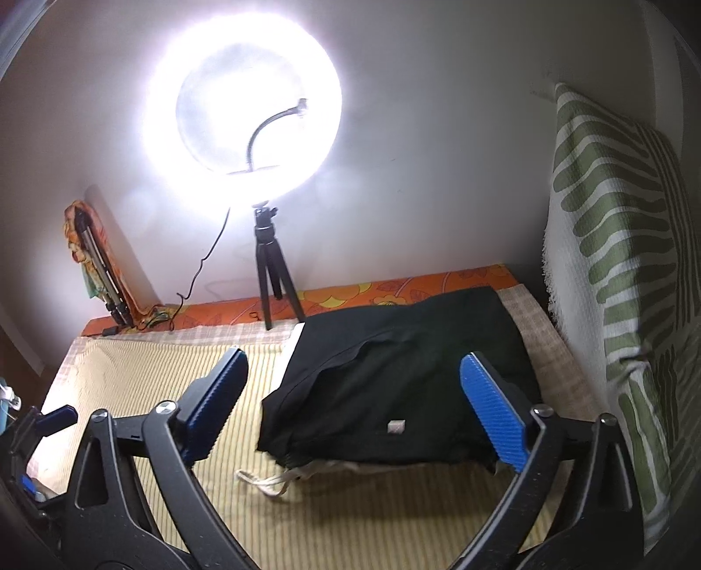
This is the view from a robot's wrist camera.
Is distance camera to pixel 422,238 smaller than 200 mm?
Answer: No
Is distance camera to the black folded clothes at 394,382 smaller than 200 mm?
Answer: No
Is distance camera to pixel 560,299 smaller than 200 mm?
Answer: No
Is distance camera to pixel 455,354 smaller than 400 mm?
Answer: Yes
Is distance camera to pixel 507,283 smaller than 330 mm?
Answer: No
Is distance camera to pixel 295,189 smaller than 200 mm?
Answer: No
